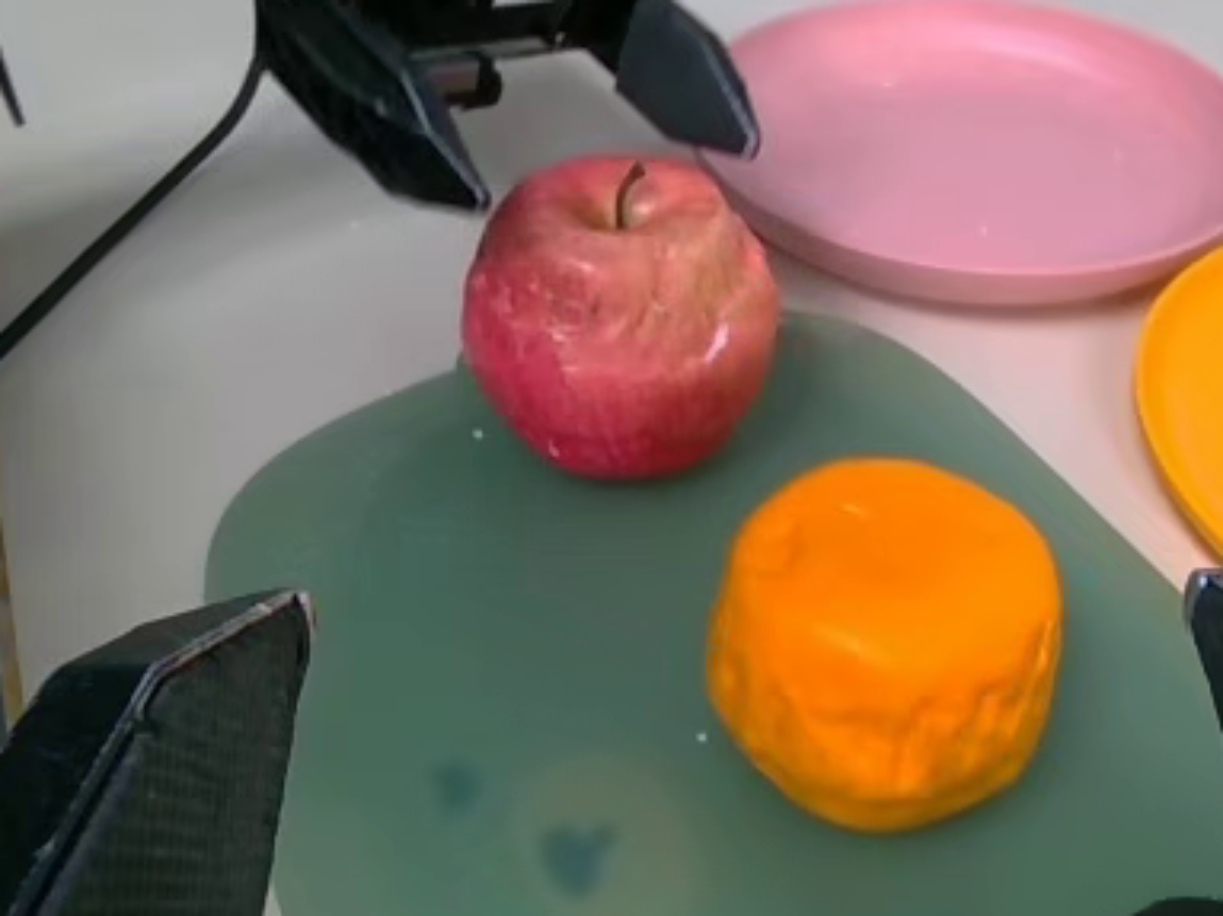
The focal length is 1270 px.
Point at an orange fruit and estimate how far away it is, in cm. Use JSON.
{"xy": [886, 623], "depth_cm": 22.8}
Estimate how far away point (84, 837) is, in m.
0.064
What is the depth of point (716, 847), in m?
0.262
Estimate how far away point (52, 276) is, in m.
0.411
